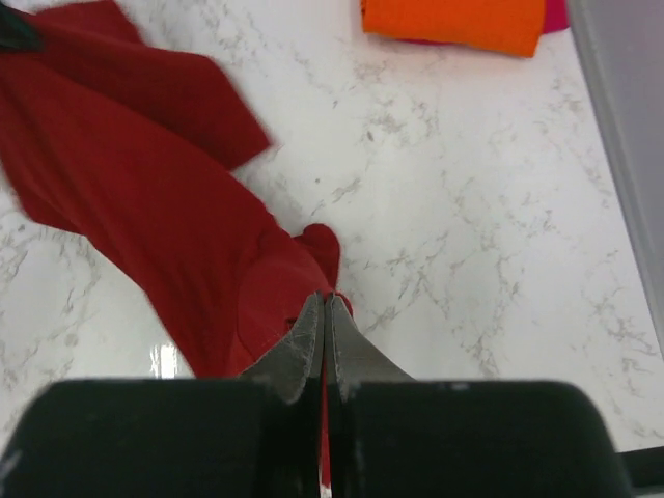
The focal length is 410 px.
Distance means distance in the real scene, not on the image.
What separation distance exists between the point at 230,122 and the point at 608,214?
1.411 feet

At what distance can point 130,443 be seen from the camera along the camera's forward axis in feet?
0.10

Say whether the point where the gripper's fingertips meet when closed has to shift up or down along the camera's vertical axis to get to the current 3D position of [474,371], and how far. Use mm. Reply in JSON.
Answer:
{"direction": "down", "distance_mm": 101}

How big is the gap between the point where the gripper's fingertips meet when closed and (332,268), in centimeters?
25.1

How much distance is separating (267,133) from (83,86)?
0.586ft

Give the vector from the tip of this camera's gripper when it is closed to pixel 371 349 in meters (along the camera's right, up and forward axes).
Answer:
(0.012, -0.003, -0.054)

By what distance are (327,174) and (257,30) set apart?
0.20 metres

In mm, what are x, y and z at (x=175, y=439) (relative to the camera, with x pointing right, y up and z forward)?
(-12, -15, 31)

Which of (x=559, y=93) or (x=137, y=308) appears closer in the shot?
(x=137, y=308)

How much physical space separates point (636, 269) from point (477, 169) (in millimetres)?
205

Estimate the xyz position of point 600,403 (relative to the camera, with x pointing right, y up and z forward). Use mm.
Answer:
(273, -155, 405)

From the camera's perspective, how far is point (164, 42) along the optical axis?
463 mm

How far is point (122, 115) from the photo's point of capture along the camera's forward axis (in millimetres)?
330

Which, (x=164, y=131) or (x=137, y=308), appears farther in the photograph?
(x=137, y=308)

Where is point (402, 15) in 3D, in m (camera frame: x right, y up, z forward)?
(0.078, 0.255, 0.437)

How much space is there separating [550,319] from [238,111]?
15.55 inches

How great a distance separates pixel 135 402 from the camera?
33 millimetres

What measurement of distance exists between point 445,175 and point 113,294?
36.7 centimetres

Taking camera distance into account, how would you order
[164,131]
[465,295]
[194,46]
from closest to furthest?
[164,131], [465,295], [194,46]

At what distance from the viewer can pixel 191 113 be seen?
0.40m

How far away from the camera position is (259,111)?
45.1 centimetres

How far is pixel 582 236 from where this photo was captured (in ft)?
1.46

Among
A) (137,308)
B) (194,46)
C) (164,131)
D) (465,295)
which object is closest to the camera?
(164,131)

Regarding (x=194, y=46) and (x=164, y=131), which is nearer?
(x=164, y=131)

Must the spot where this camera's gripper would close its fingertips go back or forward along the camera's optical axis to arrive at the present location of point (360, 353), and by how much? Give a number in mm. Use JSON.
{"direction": "back", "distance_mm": 57}

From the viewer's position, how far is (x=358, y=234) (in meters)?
0.43

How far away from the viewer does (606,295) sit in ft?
1.42
